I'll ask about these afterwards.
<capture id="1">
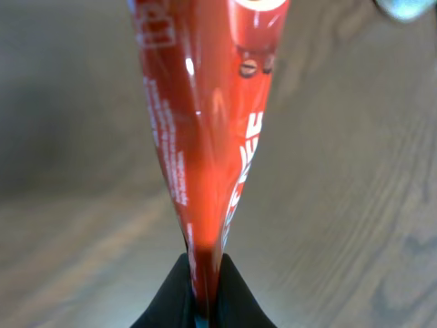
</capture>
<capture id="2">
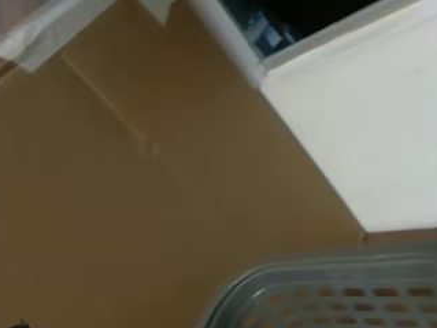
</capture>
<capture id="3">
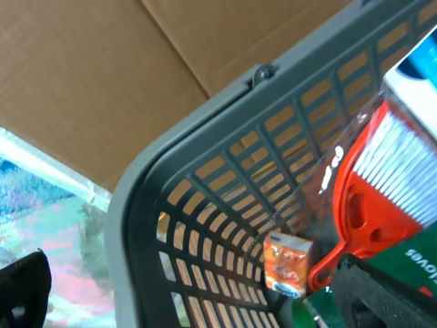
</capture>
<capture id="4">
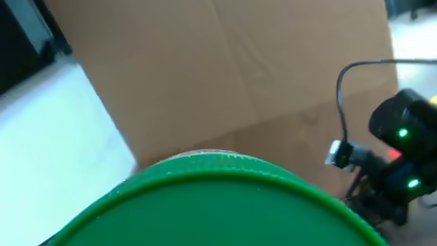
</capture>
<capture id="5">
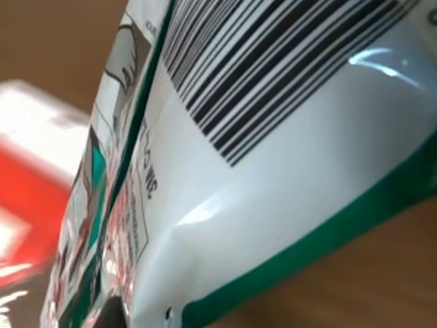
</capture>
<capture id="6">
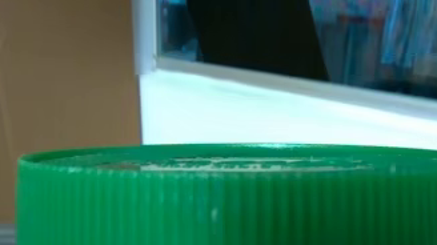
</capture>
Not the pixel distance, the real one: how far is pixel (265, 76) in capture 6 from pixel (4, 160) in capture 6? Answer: 0.349 metres.
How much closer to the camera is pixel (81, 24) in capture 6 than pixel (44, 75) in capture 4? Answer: 0.190 metres.
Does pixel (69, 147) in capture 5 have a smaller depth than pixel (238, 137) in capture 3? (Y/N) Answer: N.
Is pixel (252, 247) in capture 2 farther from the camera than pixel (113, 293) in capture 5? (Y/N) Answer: Y.
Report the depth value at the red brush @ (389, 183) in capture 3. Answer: 0.322 metres.
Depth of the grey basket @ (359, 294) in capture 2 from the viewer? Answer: 0.425 metres.
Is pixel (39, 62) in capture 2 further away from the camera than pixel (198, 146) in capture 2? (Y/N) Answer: N.
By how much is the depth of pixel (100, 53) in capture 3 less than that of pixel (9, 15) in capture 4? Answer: 0.522 metres.
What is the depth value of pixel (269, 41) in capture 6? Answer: 0.597 metres.
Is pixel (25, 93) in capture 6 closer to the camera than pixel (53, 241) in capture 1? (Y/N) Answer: N.
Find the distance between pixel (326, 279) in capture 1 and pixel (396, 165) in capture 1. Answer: 0.146 metres.
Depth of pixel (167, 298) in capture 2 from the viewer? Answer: 0.562 metres.
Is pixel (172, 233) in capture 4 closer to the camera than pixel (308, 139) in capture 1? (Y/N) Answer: Y.
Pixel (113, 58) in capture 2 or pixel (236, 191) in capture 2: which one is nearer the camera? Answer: Pixel (113, 58) in capture 2.
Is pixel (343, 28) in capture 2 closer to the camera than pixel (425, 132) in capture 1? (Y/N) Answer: N.
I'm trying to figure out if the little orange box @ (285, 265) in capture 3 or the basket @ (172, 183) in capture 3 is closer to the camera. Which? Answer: The basket.
